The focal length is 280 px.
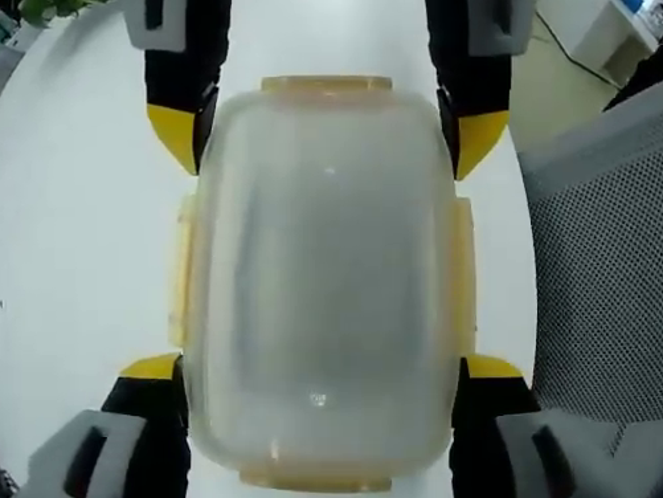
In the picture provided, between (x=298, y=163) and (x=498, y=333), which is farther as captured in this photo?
(x=498, y=333)

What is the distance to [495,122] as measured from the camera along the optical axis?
0.082 meters

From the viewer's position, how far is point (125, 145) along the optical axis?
7.66 inches

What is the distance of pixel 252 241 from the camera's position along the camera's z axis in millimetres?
133

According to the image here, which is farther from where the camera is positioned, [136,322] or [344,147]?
[136,322]

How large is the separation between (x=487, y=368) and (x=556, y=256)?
0.548ft

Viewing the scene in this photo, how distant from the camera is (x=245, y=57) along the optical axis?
208 millimetres

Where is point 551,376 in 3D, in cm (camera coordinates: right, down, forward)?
(20.3, 12.4, 18.1)

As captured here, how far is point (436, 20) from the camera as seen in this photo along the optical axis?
6.0 cm

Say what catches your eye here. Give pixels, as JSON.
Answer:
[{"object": "clear plastic food container", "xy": [320, 278]}, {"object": "grey mesh office chair", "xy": [630, 264]}, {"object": "white table", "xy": [62, 239]}]

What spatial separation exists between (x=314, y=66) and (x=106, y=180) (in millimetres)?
214

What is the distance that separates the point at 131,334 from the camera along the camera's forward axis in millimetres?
166

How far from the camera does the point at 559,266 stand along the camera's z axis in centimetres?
18.0

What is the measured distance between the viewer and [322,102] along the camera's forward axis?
142 millimetres

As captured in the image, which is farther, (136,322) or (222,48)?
(136,322)

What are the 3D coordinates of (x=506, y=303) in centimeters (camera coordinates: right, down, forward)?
(12.2, 4.1, 16.7)

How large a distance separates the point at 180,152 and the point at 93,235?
16.9cm

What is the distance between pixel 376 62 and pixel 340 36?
51 millimetres
